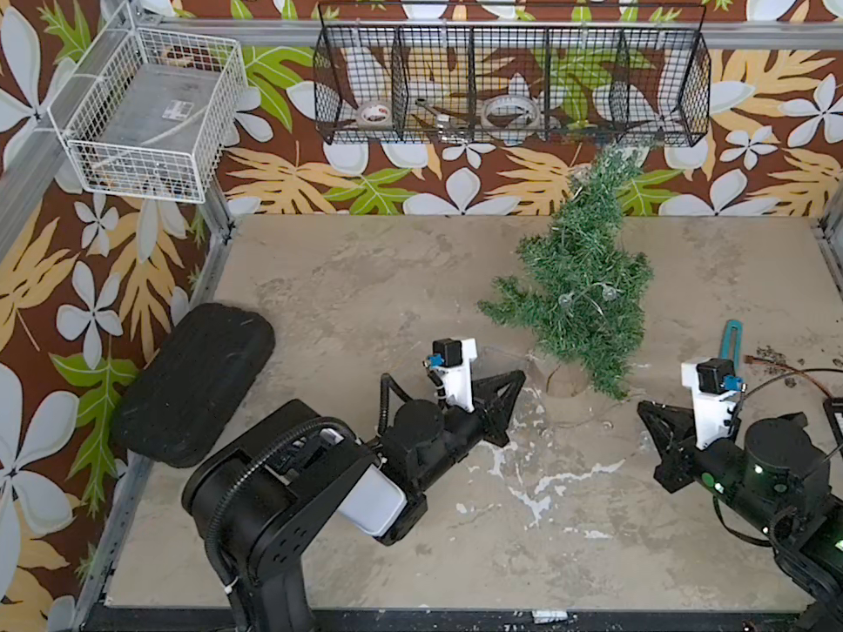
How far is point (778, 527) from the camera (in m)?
0.611
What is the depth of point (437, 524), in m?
0.888
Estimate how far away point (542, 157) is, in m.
1.146
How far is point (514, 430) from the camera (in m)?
0.961
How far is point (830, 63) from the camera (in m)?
1.014
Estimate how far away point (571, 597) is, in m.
0.817
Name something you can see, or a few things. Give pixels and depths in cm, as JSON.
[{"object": "small green christmas tree", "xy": [579, 298], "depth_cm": 78.4}, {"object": "black oval case", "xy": [182, 401], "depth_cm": 91.1}, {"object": "white square wire basket", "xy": [152, 111], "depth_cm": 87.5}]
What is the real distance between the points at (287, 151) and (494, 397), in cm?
64.1
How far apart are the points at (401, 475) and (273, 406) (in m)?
0.363
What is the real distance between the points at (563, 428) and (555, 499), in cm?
10.8
